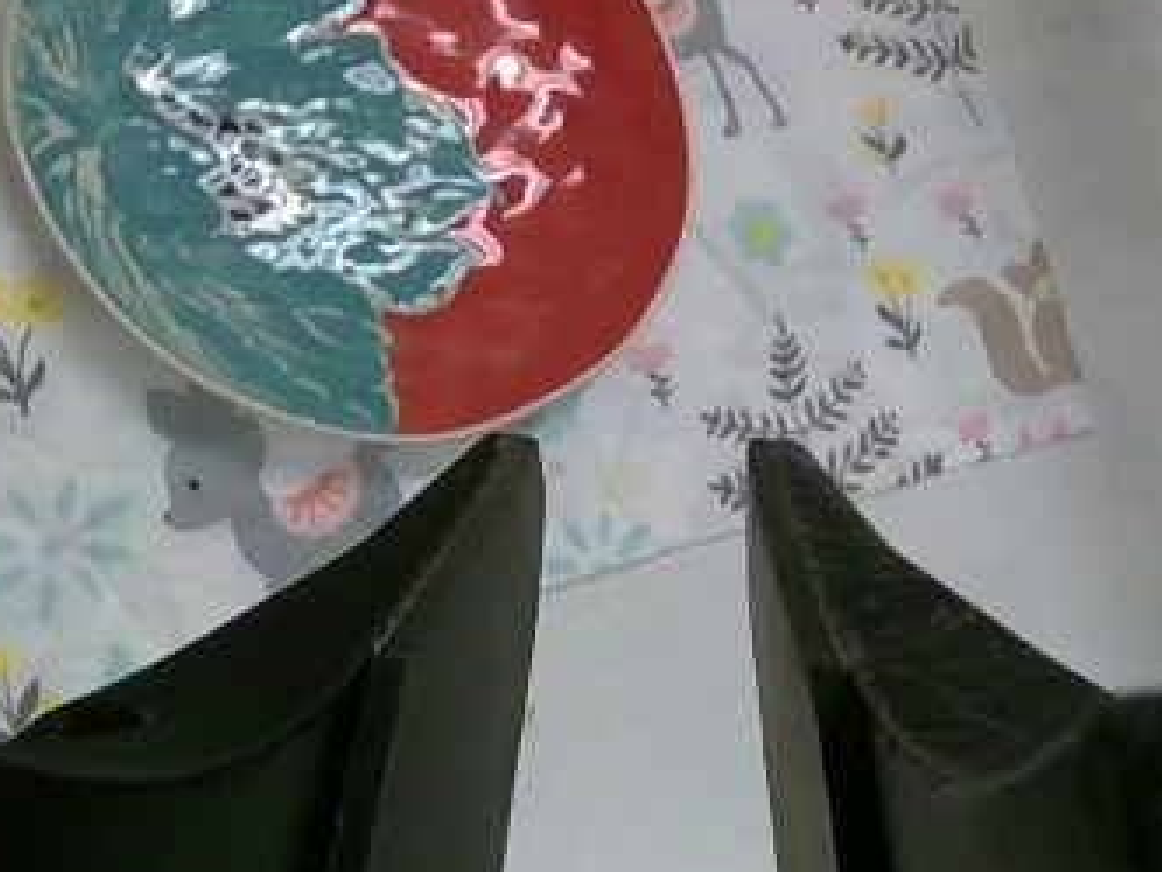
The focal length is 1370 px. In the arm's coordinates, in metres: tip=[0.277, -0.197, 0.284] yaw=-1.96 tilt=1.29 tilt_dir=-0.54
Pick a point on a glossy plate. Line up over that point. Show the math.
Glossy plate: at (351, 103)
Going straight down, the gripper lands at: (205, 681)
Gap right in the image: about 0.022 m
Gap up in the image: about 0.178 m
Image right, in the arm's axes = (cos(yaw), sin(yaw)) = (cos(-1.96), sin(-1.96)) = (-0.379, -0.925)
Image up, in the arm's axes = (-sin(yaw), cos(yaw)) = (0.925, -0.379)
Move = gap right * image right + gap up * image up = 0.022 * (-0.379, -0.925) + 0.178 * (0.925, -0.379) = (0.156, -0.088) m
Goal = tip + move = (0.277, -0.197) + (0.156, -0.088) = (0.433, -0.285) m
Length of the move = sqrt(0.156^2 + (-0.088)^2) = 0.179 m
Lined up before moving (within 0.02 m)? 0.179 >= 0.02, so no
